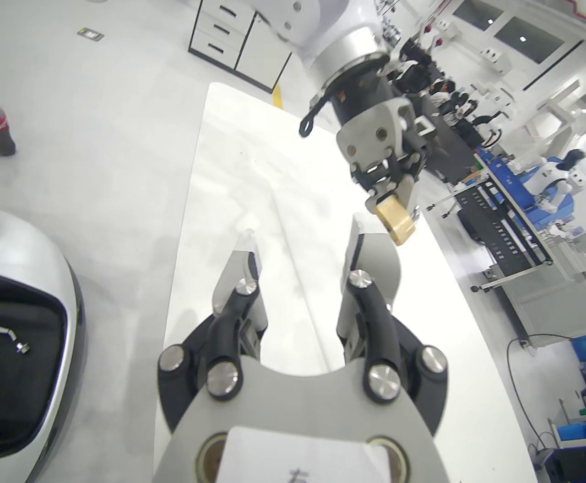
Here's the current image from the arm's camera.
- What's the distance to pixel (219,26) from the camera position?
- Approximately 172.7 cm.
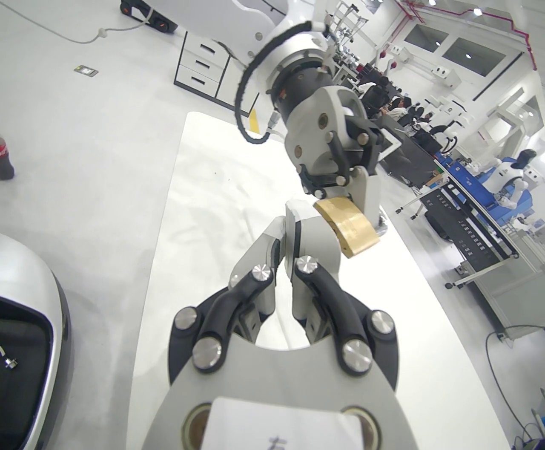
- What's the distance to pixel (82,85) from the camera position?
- Approximately 133.6 cm.
